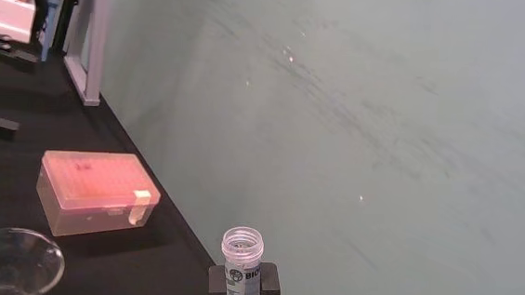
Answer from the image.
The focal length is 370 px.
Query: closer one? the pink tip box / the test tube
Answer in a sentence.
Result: The closer one is the test tube.
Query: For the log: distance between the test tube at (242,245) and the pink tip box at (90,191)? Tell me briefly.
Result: Roughly 281mm.
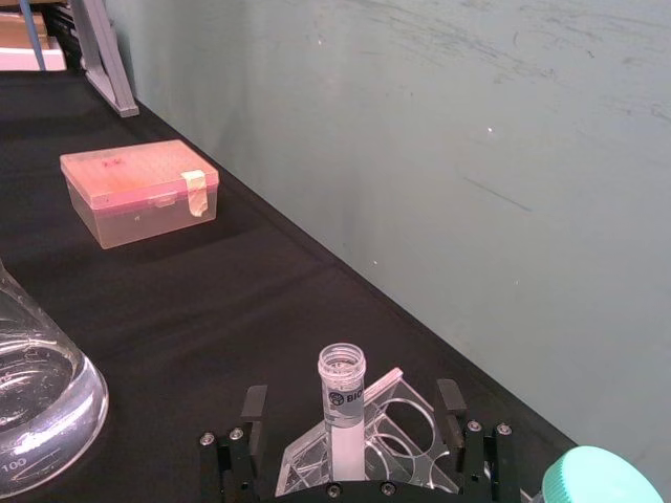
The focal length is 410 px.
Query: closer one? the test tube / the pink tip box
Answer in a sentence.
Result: The closer one is the test tube.
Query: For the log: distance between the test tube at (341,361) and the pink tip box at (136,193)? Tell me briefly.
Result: Roughly 269mm.
